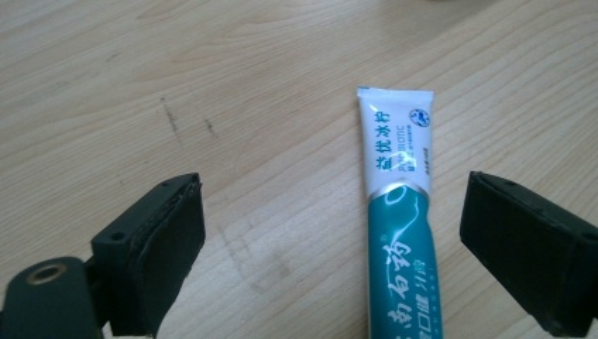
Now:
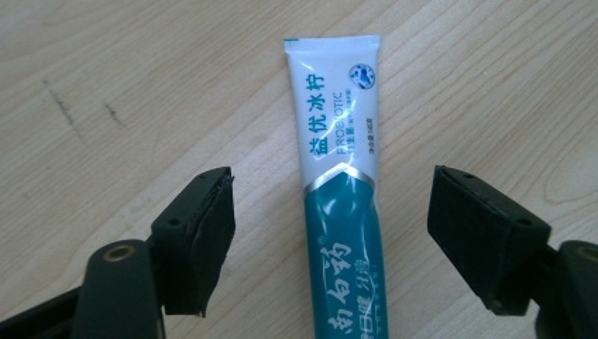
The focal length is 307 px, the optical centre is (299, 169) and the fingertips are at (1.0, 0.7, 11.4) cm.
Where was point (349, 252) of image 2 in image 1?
[408, 251]
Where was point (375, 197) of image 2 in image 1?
[430, 212]
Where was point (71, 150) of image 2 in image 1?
[169, 150]
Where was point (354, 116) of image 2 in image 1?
[414, 144]
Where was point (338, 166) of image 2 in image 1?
[400, 180]
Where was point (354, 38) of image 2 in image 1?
[413, 92]
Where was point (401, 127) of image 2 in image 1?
[449, 164]
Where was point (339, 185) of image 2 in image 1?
[400, 195]
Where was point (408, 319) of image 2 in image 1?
out of view
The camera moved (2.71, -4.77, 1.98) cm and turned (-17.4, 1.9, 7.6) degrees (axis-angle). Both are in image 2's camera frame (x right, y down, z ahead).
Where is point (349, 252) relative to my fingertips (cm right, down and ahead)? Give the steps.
Match in image 1: (408, 251)
Lens distortion: small
With the camera's turn undone = (408, 251) rotated by (17.4, -1.9, -7.6) degrees = (397, 142)
Disparity in y = 142 − 252 = -110 px
Pixels from centre = 142 − 169 = -27 px
Depth = (focal length × move down − pixels from centre × move ahead) ÷ disparity = (307 × (-4.77) − (-27) × 1.98) ÷ (-110) = (-1464.39 − (-53.46)) ÷ (-110) = -1410.93 ÷ (-110) = 12.8 cm
Right of the camera = (x − centre x) × depth ÷ focal length = (349 − 299) × 12.8 ÷ 307 = 2.1 cm
Down from the camera = (y − centre y) × depth ÷ focal length = (252 − 169) × 12.8 ÷ 307 = 3.5 cm
From the fingertips = (right, down, depth) − fingertips = (2.1, 3.5, 12.8) − (1.0, 0.7, 11.4) = (1.1, 2.8, 1.4) cm
Between the fingers? no
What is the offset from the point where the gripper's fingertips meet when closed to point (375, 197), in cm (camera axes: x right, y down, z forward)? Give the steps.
Match in image 1: (430, 212)
Lens distortion: small
With the camera's turn undone = (430, 212) rotated by (17.4, -1.9, -7.6) degrees = (418, 101)
Disparity in y = 101 − 197 = -96 px
Pixels from centre = 101 − 169 = -68 px
Depth = (focal length × move down − pixels from centre × move ahead) ÷ disparity = (307 × (-4.77) − (-68) × 1.98) ÷ (-96) = (-1464.39 − (-134.64)) ÷ (-96) = -1329.75 ÷ (-96) = 13.9 cm
Right of the camera = (x − centre x) × depth ÷ focal length = (375 − 299) × 13.9 ÷ 307 = 3.4 cm
Down from the camera = (y − centre y) × depth ÷ focal length = (197 − 169) × 13.9 ÷ 307 = 1.3 cm
From the fingertips = (right, down, depth) − fingertips = (3.4, 1.3, 13.9) − (1.0, 0.7, 11.4) = (2.4, 0.6, 2.5) cm
Between the fingers? no
